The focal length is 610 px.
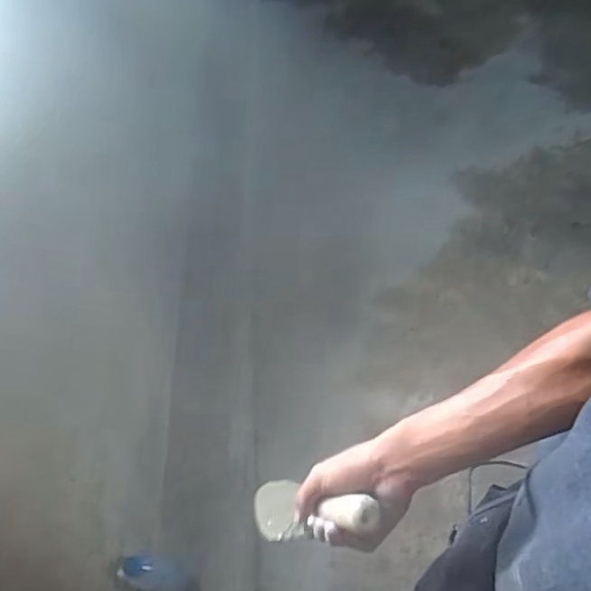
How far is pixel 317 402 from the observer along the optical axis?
1575 mm

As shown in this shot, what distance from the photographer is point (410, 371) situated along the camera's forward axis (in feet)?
5.394

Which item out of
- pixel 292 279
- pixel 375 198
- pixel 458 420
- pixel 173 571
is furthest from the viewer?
pixel 375 198

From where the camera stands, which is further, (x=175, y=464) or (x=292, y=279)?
(x=292, y=279)

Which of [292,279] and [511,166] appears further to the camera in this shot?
[511,166]

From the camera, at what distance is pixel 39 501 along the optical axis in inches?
35.67

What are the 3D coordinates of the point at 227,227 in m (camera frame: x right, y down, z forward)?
(-0.194, -0.194, 1.721)

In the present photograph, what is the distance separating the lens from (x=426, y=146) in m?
2.079

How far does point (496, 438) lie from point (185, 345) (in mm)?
1108

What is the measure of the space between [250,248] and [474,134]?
0.954 m

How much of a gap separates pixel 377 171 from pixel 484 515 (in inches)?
60.61

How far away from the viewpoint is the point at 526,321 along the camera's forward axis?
1690 mm

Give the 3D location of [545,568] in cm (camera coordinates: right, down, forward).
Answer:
(15.6, 17.0, 37.8)

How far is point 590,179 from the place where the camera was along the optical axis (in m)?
1.962

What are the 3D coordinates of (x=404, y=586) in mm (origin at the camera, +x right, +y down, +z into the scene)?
(240, 639, 1335)

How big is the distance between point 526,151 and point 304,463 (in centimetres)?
131.4

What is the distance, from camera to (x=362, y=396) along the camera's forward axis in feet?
5.258

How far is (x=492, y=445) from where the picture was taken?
0.489m

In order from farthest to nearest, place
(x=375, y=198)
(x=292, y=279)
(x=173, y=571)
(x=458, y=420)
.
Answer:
1. (x=375, y=198)
2. (x=292, y=279)
3. (x=173, y=571)
4. (x=458, y=420)

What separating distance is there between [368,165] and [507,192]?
461 mm

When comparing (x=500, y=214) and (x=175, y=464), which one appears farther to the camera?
(x=500, y=214)

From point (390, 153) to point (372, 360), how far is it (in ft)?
2.563

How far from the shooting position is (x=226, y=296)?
1581 millimetres
